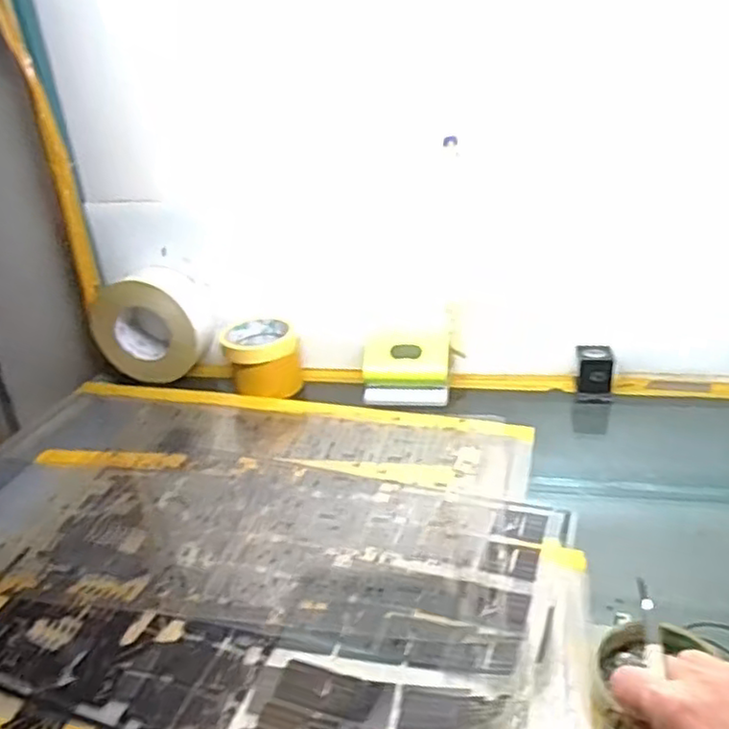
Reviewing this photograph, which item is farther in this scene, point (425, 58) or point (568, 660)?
point (425, 58)

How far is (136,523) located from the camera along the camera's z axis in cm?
62.2

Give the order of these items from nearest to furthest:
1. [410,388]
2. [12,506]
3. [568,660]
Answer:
[568,660], [12,506], [410,388]

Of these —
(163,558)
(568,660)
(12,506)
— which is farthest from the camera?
(12,506)

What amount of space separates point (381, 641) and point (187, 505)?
0.837 ft

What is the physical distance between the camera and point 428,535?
0.575 metres

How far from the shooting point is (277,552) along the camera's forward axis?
56.7cm

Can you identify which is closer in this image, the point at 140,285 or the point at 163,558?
the point at 163,558

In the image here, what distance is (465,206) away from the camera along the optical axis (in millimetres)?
892

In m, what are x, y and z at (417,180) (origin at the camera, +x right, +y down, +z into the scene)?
(0.071, -0.245, 0.884)

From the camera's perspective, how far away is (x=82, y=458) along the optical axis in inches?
28.90

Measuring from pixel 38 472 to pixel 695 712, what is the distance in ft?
2.160

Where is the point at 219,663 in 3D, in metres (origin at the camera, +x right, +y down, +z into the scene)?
(-0.103, 0.212, 0.471)

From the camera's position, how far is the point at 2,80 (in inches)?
35.03

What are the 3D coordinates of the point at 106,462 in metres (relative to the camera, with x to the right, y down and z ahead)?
(-0.278, 0.106, 0.716)

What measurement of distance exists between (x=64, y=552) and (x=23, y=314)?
0.605m

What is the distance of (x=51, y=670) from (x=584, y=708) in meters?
0.373

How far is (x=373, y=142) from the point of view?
0.871 meters

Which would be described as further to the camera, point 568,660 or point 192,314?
point 192,314

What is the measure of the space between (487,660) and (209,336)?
571 millimetres

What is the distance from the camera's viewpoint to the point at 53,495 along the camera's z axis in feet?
2.209

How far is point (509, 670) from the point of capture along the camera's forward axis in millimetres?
446

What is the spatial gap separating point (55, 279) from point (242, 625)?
0.776 meters
